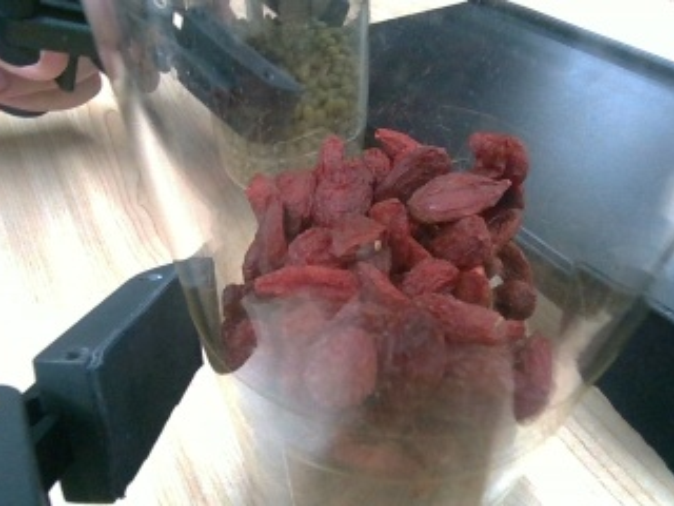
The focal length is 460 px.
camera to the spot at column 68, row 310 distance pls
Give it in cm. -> Estimated at 15.3 cm.
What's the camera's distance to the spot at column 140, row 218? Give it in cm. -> The depth is 18.9 cm.
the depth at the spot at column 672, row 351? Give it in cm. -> It's 6.7 cm away.
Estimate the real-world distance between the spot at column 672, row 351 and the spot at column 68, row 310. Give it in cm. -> Roughly 16.4 cm.
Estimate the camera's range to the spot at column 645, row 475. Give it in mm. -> Close to 114 mm.
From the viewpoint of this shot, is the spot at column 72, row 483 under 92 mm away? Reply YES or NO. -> YES
